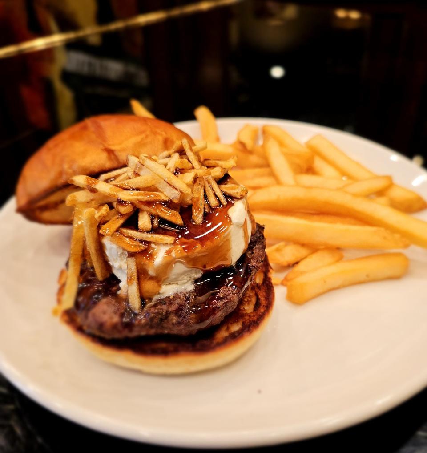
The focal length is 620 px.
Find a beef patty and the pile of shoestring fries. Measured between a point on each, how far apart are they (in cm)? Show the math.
Beef patty: pixel (168, 309), depth ≈ 29.6 cm
Pile of shoestring fries: pixel (144, 201), depth ≈ 29.3 cm
Difference across the image ≈ 5.2 cm
Depth difference = 29.6 − 29.3 = 0.3 cm
Straight-line distance = √(difference across the image² + depth difference²) = √(5.2² + 0.3²) = 5.2 cm
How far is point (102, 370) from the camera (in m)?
0.322
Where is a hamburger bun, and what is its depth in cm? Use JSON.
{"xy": [194, 345], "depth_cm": 30.9}
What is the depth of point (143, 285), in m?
0.294
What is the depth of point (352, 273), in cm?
35.2
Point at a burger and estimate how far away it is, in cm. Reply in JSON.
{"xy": [150, 245], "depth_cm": 28.9}
